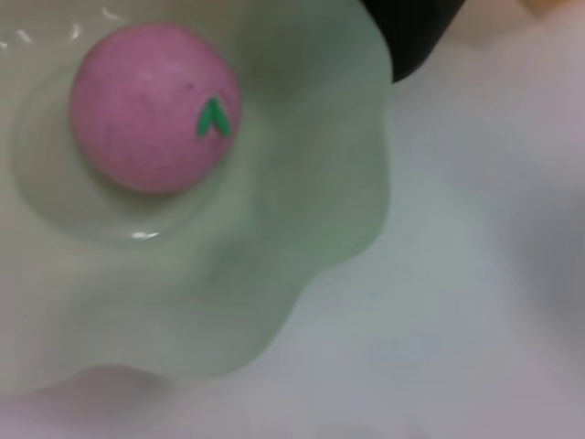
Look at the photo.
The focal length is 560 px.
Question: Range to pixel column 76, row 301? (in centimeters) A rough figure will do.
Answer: About 22 centimeters.

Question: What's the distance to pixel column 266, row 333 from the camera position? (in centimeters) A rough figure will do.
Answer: About 18 centimeters.

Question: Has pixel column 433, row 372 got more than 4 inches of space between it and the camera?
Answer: Yes.

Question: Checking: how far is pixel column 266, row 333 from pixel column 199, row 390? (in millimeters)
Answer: About 60 millimeters.

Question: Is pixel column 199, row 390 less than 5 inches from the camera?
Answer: No.

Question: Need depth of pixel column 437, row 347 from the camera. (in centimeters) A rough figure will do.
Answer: About 25 centimeters.

